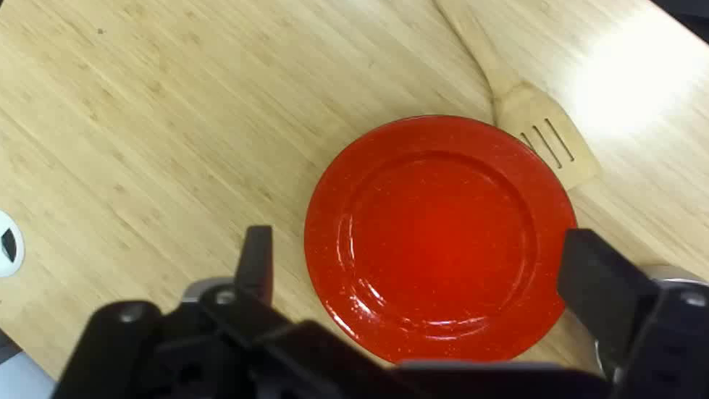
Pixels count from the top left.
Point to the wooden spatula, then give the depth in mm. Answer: (501, 73), 496 mm
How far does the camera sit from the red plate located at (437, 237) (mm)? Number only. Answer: 544
